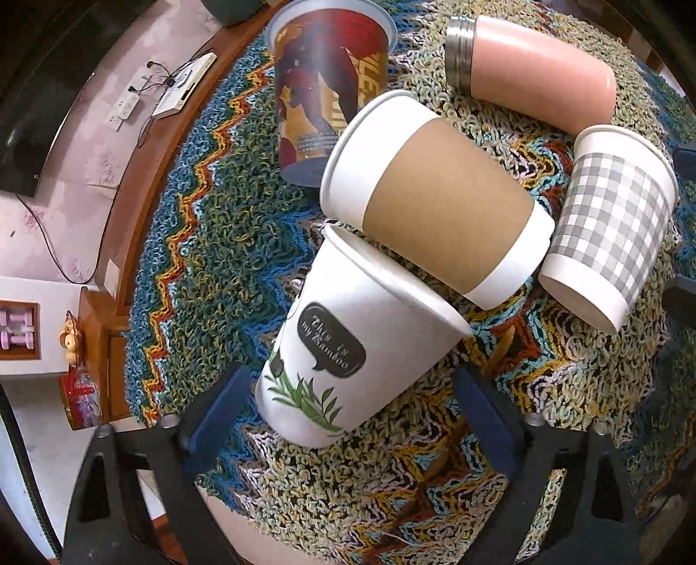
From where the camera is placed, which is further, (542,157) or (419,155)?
(542,157)

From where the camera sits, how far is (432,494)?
0.128 meters

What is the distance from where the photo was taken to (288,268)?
167 mm

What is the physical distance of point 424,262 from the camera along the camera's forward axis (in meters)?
0.101

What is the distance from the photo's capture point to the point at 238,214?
18.0 cm

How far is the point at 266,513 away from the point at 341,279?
0.224 metres

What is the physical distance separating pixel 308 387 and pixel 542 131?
0.201 meters

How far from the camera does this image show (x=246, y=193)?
184 millimetres

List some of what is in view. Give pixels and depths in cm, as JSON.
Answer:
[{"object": "shaggy zigzag mat", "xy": [209, 261], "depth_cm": 18.7}, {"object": "bamboo cup", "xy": [353, 343], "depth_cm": 8.3}, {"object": "brown-sleeved cup", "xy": [435, 200], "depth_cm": 8.6}]

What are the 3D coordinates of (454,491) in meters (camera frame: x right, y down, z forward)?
(0.067, 0.128, 0.124)

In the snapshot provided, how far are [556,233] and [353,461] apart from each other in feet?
0.567

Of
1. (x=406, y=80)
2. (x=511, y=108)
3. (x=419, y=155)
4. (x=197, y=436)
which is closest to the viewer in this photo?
(x=197, y=436)

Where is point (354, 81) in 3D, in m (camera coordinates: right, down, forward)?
(0.003, -0.102, 0.101)

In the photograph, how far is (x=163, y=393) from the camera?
0.203 meters

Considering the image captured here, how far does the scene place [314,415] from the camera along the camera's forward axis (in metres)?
0.095

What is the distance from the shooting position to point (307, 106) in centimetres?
10.4

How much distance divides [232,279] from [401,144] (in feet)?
0.477

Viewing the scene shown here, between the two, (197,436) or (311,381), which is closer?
(197,436)
